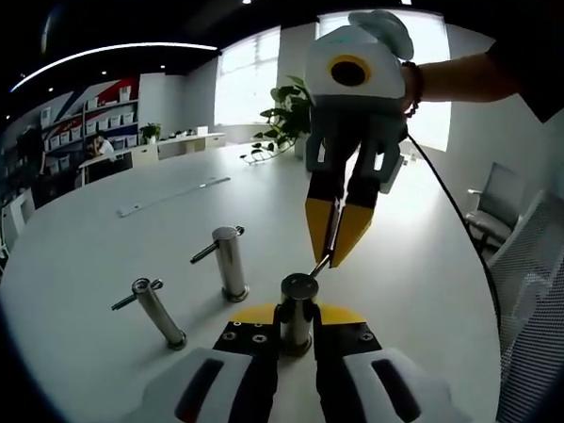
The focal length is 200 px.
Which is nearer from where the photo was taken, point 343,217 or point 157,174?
point 343,217

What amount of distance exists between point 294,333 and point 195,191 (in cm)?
38.8

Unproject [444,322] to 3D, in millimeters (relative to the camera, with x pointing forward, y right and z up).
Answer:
(117, 152, -104)

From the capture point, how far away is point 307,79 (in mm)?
124

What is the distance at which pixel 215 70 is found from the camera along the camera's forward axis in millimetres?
3484

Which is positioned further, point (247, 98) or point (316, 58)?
point (247, 98)

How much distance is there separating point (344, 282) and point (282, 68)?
318.7cm

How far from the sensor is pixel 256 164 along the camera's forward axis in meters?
0.669

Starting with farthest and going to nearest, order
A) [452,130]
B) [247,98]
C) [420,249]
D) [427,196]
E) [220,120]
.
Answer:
[220,120] > [247,98] > [452,130] > [427,196] > [420,249]

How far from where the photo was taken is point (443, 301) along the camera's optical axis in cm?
14.0

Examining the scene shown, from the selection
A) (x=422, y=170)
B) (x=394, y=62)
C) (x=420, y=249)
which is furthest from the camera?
(x=422, y=170)

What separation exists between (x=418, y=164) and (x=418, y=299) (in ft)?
4.171

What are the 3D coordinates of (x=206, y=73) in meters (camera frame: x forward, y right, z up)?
(3.673, -1.834, 3.269)

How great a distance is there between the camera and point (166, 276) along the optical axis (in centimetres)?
17.9

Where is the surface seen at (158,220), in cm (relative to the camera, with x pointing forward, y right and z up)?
(28.9, -20.8, -1.5)

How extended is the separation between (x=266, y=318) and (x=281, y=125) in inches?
28.20

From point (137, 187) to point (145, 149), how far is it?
7.712 ft

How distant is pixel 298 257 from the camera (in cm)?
22.2

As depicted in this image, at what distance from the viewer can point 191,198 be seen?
37.8 cm

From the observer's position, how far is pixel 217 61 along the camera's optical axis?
3.351 metres

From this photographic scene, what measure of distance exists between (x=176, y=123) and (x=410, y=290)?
5.759 m

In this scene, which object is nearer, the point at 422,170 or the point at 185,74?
the point at 422,170

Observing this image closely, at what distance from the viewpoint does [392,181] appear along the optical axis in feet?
0.417
